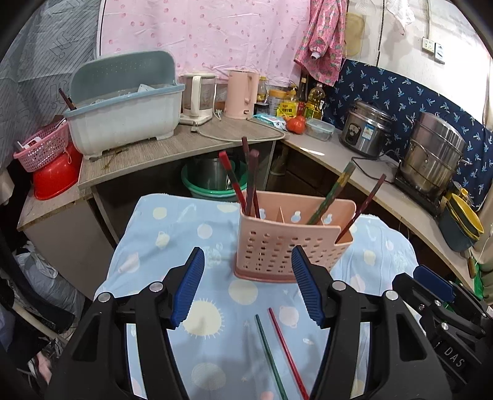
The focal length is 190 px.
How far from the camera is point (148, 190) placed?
0.874 meters

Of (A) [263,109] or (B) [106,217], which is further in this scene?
(A) [263,109]

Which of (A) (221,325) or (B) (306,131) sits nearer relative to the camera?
(A) (221,325)

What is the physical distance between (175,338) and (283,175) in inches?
37.14

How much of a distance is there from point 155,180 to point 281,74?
3.313 feet

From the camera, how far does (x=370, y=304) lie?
6.3 centimetres

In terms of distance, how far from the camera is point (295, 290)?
0.302 meters

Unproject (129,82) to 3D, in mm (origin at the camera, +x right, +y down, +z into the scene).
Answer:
(-458, -457, 529)

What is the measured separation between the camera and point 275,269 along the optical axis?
11.57 inches

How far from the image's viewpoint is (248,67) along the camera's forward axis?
854mm

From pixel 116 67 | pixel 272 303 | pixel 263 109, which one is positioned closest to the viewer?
pixel 272 303

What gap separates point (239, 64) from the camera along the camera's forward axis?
32.00 inches

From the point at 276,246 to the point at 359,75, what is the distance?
3.989 feet

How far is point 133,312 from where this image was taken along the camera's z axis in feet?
0.200

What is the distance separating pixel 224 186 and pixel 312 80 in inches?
36.17

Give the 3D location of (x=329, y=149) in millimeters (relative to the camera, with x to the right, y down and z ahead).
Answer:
(384, -234, 798)

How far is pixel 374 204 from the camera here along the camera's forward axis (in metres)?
0.581
